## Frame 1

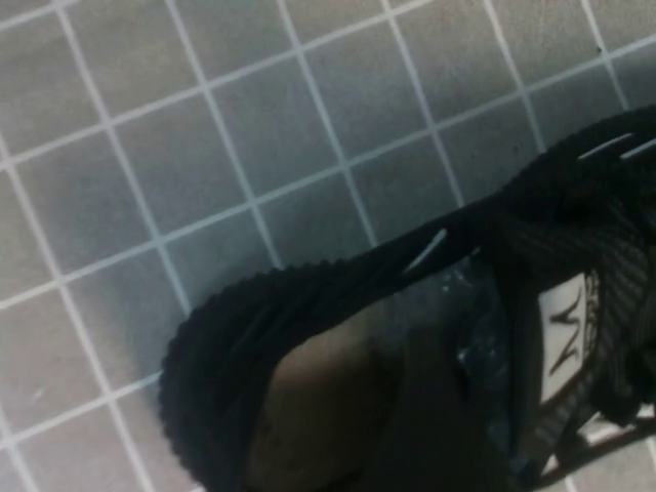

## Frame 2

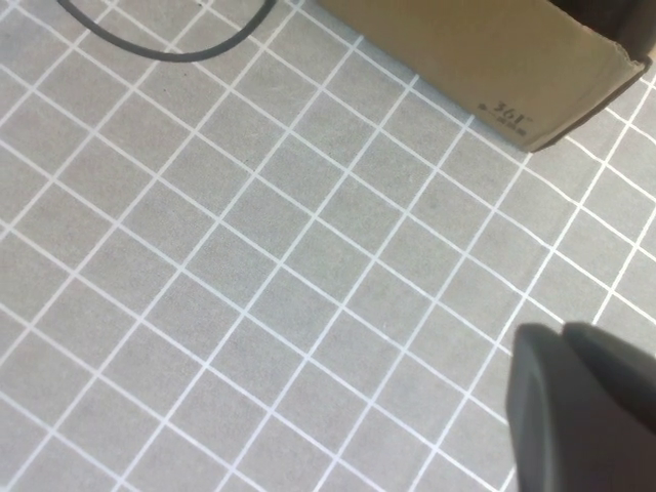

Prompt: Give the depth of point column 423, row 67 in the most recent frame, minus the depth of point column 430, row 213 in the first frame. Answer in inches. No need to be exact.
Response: 7 in

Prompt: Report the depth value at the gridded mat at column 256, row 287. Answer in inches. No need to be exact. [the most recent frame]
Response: 15 in

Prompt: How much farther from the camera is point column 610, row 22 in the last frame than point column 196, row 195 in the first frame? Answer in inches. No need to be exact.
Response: 8 in

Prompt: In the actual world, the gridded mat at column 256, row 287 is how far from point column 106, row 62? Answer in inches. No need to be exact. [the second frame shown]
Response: 7 in

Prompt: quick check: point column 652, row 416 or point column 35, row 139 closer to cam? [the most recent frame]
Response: point column 652, row 416

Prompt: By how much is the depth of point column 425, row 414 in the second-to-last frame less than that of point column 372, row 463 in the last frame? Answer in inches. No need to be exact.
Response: 12 in

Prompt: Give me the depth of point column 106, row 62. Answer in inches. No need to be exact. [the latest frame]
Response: 16 in

